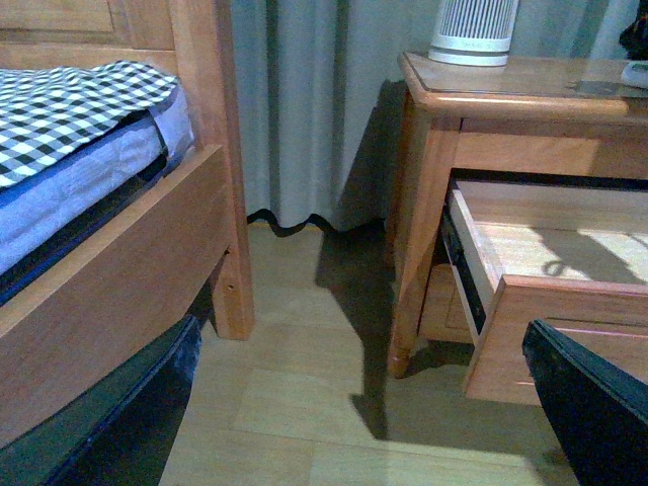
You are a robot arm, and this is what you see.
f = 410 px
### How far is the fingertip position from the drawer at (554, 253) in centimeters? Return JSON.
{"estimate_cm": 43.0}

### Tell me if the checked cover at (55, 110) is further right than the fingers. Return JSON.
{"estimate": false}

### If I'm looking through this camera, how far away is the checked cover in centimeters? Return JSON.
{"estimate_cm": 35.4}

